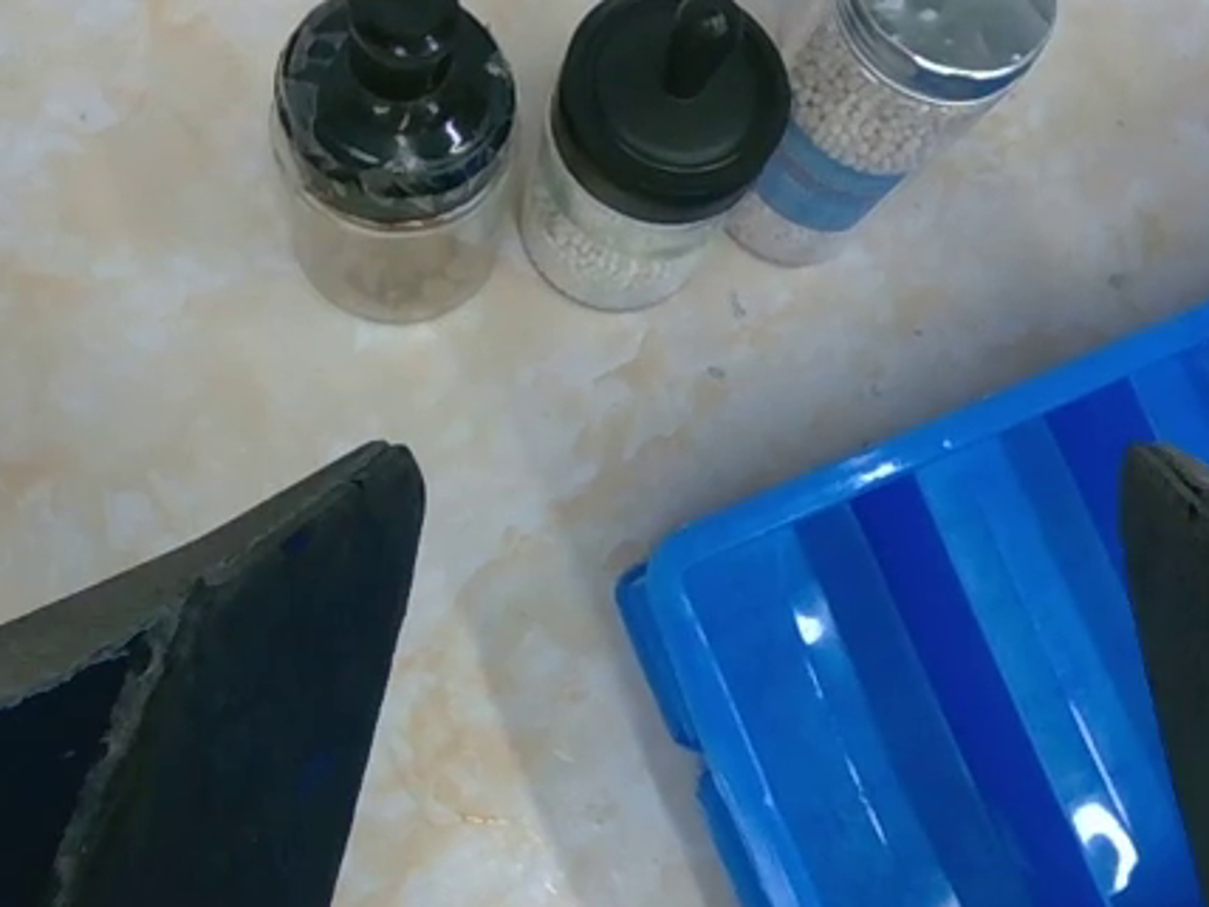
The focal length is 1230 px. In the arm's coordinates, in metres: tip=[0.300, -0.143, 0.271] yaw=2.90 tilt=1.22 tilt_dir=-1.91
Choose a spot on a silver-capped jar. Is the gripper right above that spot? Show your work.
Silver-capped jar: pixel (939, 7)
Going straight down, the gripper lands at: (554, 634)
Offset right in the picture ≈ 0.071 m
Offset up in the picture ≈ 0.141 m
Picture right, in the arm's axes = (cos(yaw), sin(yaw)) = (cos(2.90), sin(2.90)) = (-0.971, 0.239)
Picture up, in the arm's axes = (-sin(yaw), cos(yaw)) = (-0.239, -0.971)
Move = offset right * picture right + offset up * picture up = 0.071 * (-0.971, 0.239) + 0.141 * (-0.239, -0.971) = (-0.103, -0.120) m
Target = tip + move = (0.300, -0.143) + (-0.103, -0.120) = (0.197, -0.263) m
Length of the move = sqrt((-0.103)^2 + (-0.120)^2) = 0.158 m
Lined up (within 0.02 m)? 0.158 >= 0.02, so no
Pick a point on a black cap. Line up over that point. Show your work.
Black cap: pixel (670, 100)
Going straight down, the gripper lands at: (554, 634)
Offset right in the picture ≈ 0.012 m
Offset up in the picture ≈ 0.128 m
Picture right, in the arm's axes = (cos(yaw), sin(yaw)) = (cos(2.90), sin(2.90)) = (-0.971, 0.239)
Picture up, in the arm's axes = (-sin(yaw), cos(yaw)) = (-0.239, -0.971)
Move = offset right * picture right + offset up * picture up = 0.012 * (-0.971, 0.239) + 0.128 * (-0.239, -0.971) = (-0.042, -0.121) m
Target = tip + move = (0.300, -0.143) + (-0.042, -0.121) = (0.258, -0.264) m
Length of the move = sqrt((-0.042)^2 + (-0.121)^2) = 0.128 m
Already lined up (within 0.02 m)? 0.128 >= 0.02, so no
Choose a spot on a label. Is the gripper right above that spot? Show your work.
Label: pixel (820, 196)
Going straight down, the gripper lands at: (554, 634)
Offset right in the picture ≈ 0.067 m
Offset up in the picture ≈ 0.127 m
Picture right, in the arm's axes = (cos(yaw), sin(yaw)) = (cos(2.90), sin(2.90)) = (-0.971, 0.239)
Picture up, in the arm's axes = (-sin(yaw), cos(yaw)) = (-0.239, -0.971)
Move = offset right * picture right + offset up * picture up = 0.067 * (-0.971, 0.239) + 0.127 * (-0.239, -0.971) = (-0.095, -0.107) m
Target = tip + move = (0.300, -0.143) + (-0.095, -0.107) = (0.205, -0.250) m
Length of the move = sqrt((-0.095)^2 + (-0.107)^2) = 0.143 m
Lined up (within 0.02 m)? 0.143 >= 0.02, so no
